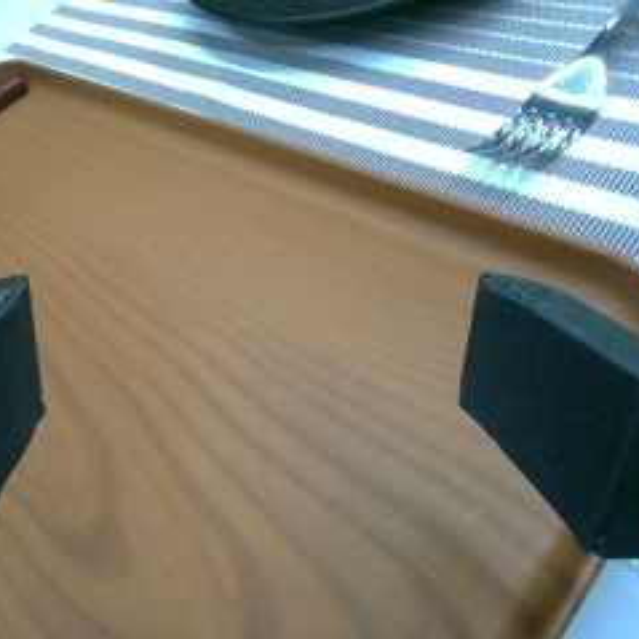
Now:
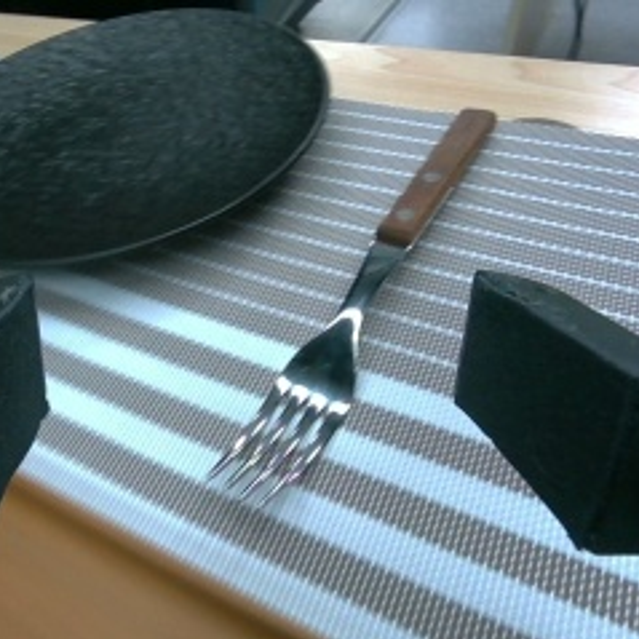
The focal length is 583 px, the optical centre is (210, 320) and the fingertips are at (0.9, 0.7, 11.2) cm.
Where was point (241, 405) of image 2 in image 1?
[487, 123]
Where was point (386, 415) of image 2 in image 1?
[635, 127]
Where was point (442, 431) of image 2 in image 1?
out of view
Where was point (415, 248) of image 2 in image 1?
out of view
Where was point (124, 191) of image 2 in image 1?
out of view
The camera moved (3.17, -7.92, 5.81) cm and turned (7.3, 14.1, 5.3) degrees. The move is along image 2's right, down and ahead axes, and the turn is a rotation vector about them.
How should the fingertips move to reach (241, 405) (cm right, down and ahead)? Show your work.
In image 1: (487, 123)
Lens distortion: small
With the camera's turn undone = (487, 123) rotated by (-7.3, -14.1, -5.3) degrees = (307, 199)
Parallax in y = 199 - 405 = -206 px
Pixels from centre = 199 - 320 = -121 px
Depth = (focal length * move down - pixels from centre * move ahead) / parallax = (583 * (-7.92) - (-121) * 5.81) / (-206) = (-4617.36 - (-703.01)) / (-206) = -3914.35 / (-206) = 19.0 cm
Right of the camera = (x - centre x) * depth / focal length = (241 - 210) * 19.0 / 583 = 1.0 cm
Down from the camera = (y - centre y) * depth / focal length = (405 - 320) * 19.0 / 583 = 2.8 cm
From the fingertips = (right, down, depth) - fingertips = (1.0, 2.8, 19.0) - (0.9, 0.7, 11.2) = (0.1, 2.1, 7.8) cm
Would closing now pinch that exact spot? no
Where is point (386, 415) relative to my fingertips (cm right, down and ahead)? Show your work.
In image 1: (635, 127)
Lens distortion: small
With the camera's turn undone = (635, 127) rotated by (-7.3, -14.1, -5.3) degrees = (423, 199)
Parallax in y = 199 - 415 = -216 px
Pixels from centre = 199 - 320 = -121 px
Depth = (focal length * move down - pixels from centre * move ahead) / parallax = (583 * (-7.92) - (-121) * 5.81) / (-216) = (-4617.36 - (-703.01)) / (-216) = -3914.35 / (-216) = 18.1 cm
Right of the camera = (x - centre x) * depth / focal length = (386 - 210) * 18.1 / 583 = 5.5 cm
Down from the camera = (y - centre y) * depth / focal length = (415 - 320) * 18.1 / 583 = 2.9 cm
From the fingertips = (right, down, depth) - fingertips = (5.5, 2.9, 18.1) - (0.9, 0.7, 11.2) = (4.6, 2.2, 6.9) cm
Would closing now pinch that exact spot? no
